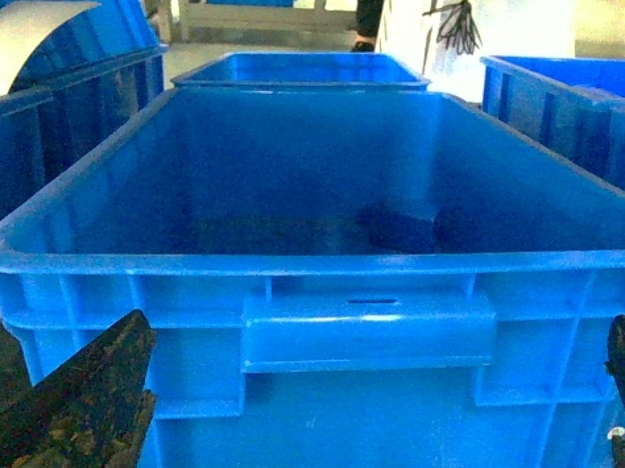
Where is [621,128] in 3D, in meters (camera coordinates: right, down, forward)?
(0.318, -0.109, 0.528)

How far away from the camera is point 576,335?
234 millimetres

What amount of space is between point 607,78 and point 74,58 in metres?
0.927

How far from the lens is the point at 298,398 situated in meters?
0.247

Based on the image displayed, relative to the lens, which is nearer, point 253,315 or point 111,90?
point 253,315

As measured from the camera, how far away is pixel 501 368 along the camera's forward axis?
0.241 metres

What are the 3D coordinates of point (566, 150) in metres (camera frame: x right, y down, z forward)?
(0.316, -0.104, 0.645)

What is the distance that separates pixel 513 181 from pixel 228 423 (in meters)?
0.276

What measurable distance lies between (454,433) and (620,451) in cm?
17.7

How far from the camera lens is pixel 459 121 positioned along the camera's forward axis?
53.0cm

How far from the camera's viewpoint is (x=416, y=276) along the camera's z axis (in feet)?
0.704

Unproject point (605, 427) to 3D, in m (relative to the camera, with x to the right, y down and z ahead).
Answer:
(0.149, 0.099, 0.266)

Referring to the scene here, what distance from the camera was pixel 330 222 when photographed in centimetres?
63.1

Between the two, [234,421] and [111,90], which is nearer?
[234,421]

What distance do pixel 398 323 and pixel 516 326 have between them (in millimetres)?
58

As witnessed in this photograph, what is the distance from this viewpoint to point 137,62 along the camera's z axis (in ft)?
2.793

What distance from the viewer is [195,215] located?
24.86 inches

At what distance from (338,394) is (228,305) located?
0.070m

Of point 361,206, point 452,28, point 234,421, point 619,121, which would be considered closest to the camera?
point 234,421

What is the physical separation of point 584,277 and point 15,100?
50.9cm

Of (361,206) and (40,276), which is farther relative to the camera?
(361,206)

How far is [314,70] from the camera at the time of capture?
997mm

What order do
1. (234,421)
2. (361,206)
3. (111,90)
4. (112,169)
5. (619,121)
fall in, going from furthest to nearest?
(111,90) → (361,206) → (619,121) → (112,169) → (234,421)
